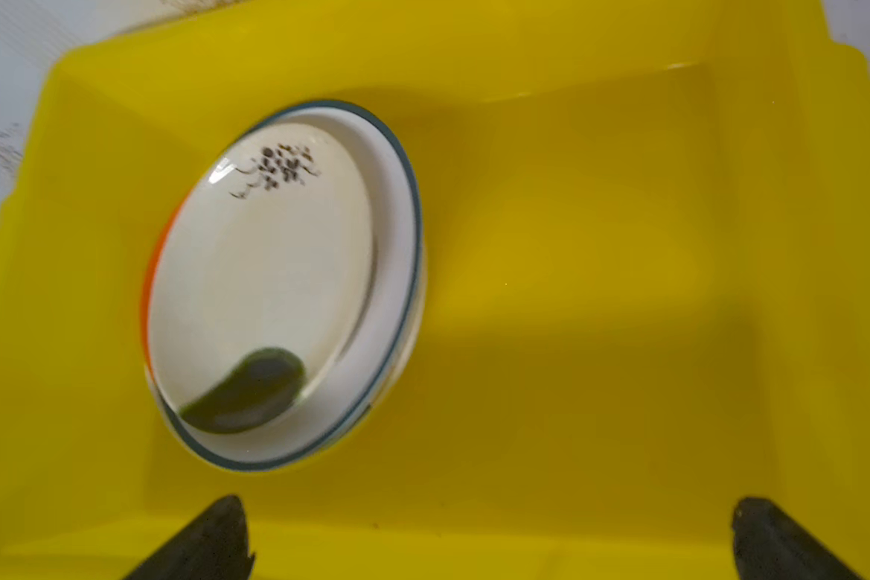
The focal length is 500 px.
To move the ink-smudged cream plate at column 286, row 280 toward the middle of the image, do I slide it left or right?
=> right
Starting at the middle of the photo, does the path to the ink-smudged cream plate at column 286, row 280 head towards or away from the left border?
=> towards
